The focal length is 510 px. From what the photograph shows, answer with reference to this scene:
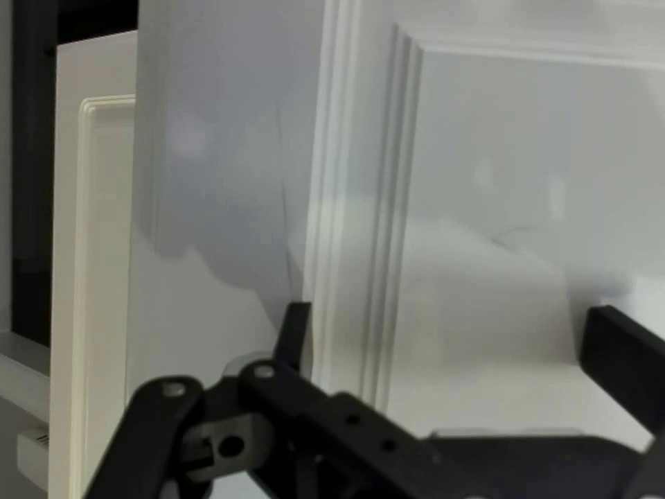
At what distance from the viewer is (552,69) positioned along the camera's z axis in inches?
5.80

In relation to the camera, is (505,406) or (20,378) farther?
(20,378)

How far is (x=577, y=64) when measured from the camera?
0.479ft

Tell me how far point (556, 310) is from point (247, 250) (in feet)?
0.325

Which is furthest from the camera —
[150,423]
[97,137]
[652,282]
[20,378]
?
[20,378]

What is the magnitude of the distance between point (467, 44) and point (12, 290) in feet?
5.119

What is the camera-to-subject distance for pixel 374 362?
0.164m

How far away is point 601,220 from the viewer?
149mm

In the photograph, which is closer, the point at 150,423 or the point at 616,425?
the point at 150,423

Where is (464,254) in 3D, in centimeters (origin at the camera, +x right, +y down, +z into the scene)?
(4.1, 0.1, 15.6)

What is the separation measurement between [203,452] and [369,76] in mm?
114

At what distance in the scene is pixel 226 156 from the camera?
0.166 meters

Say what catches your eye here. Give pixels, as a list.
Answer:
- cream door (93, 277)

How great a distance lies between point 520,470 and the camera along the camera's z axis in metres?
0.085

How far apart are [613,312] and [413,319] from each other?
58mm

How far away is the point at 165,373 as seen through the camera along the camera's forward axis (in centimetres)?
17.5

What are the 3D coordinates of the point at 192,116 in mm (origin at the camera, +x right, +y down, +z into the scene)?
(-45, -43, 167)

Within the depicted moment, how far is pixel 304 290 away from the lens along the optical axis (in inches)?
6.50
